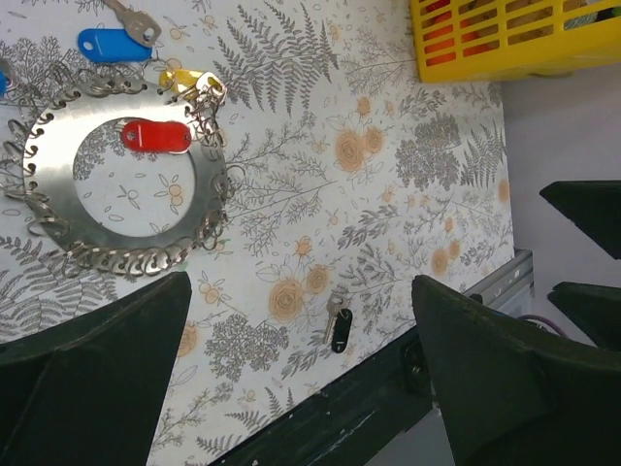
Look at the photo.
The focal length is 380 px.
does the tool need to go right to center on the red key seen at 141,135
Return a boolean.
False

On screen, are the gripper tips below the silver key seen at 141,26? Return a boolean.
True.

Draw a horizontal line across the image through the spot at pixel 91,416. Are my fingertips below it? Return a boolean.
False.

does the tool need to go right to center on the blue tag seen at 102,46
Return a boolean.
False

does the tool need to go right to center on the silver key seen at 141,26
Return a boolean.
False

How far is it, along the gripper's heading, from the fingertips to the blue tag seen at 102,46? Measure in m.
About 0.181m, forward only.

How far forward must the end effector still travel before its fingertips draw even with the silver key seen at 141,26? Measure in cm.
It's 20.9cm.

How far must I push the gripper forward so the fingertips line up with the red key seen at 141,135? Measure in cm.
The red key seen at 141,135: 14.9cm.

